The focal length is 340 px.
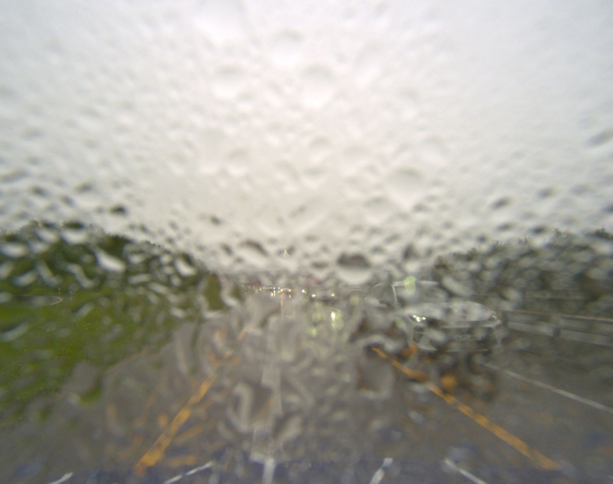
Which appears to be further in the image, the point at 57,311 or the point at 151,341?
the point at 57,311

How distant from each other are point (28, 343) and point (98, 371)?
202 inches

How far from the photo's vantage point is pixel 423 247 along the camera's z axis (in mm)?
23015

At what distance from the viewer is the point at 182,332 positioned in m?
11.8

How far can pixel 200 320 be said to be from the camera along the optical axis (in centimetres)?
1493

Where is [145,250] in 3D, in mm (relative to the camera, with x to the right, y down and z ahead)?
(-36522, 1937, 73596)

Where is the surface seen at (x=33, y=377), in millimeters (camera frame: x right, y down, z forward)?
(-4960, 2430, 5432)

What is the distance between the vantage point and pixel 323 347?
898 centimetres

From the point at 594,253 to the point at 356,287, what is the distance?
28.2m

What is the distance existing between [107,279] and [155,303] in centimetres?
4183

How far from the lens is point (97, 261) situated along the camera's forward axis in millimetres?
61413

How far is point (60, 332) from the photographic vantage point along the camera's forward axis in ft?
37.5

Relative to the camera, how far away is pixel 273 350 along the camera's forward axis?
335 inches

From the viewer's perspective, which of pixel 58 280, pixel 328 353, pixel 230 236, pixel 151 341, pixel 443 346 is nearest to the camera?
pixel 443 346

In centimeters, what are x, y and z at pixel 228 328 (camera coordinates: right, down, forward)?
(-320, 348, 1306)

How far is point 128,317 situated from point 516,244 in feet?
200

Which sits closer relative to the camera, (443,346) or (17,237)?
(443,346)

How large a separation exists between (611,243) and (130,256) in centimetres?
7391

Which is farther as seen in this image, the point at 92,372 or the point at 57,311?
the point at 57,311

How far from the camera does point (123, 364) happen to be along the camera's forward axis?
698 centimetres

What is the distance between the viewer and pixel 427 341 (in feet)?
23.0

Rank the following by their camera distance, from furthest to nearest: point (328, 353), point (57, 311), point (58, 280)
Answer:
1. point (58, 280)
2. point (57, 311)
3. point (328, 353)

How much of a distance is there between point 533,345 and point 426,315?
2292 mm
